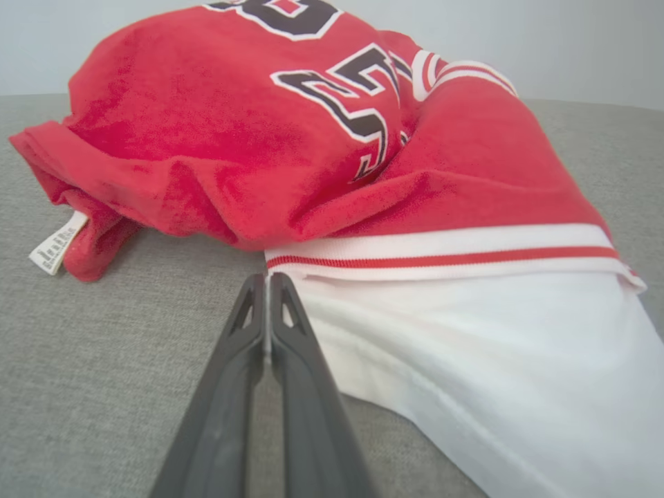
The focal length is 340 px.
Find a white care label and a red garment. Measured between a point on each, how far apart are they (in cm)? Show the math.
White care label: at (47, 254), depth ≈ 15.9 cm
Red garment: at (253, 102), depth ≈ 12.7 cm
Gap in the image plane ≈ 11.6 cm
Depth gap = 15.9 - 12.7 = 3.2 cm
Total distance = sqrt(gap in the image plane^2 + depth gap^2) = sqrt(11.6^2 + 3.2^2) = 12.0 cm
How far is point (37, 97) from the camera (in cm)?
32.1
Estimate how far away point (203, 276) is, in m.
0.150
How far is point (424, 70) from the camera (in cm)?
17.2
